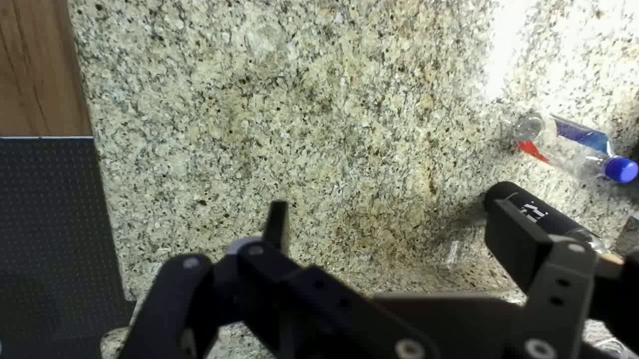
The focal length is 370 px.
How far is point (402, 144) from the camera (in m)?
0.585
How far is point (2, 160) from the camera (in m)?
1.275
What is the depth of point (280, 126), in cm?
53.2
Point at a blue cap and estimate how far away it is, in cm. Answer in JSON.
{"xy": [622, 168], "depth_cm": 49.6}
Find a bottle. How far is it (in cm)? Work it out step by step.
Position in the image: (573, 147)
Edge pixels: (565, 171), (586, 128)
Apparent size = sqrt((586 - 565)^2 + (171 - 128)^2) = 48 px
Physical size ≈ 7.1 cm
Depth = focal length * physical size / apparent size = 370 * 7.1 / 48 = 54.7 cm
